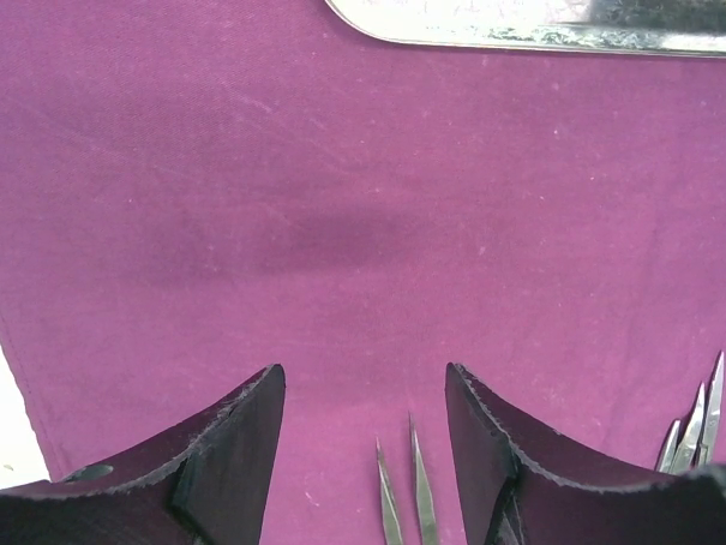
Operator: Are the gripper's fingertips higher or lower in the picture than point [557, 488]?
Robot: Higher.
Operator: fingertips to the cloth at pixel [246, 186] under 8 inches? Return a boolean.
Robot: true
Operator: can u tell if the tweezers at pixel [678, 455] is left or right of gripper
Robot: Right.
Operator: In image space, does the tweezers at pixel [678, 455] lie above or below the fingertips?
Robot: Below.
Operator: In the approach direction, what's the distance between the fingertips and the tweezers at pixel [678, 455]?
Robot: Roughly 0.034 meters.
